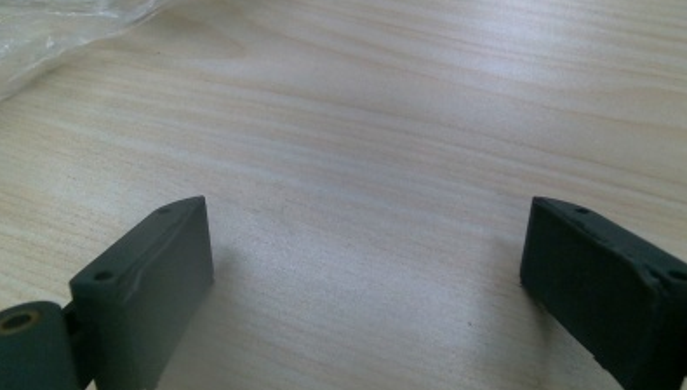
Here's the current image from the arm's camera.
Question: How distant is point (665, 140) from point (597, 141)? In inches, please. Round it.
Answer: 1 in

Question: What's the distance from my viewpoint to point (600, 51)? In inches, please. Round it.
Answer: 6 in

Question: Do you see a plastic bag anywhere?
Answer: Yep

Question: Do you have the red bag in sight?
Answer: Nope

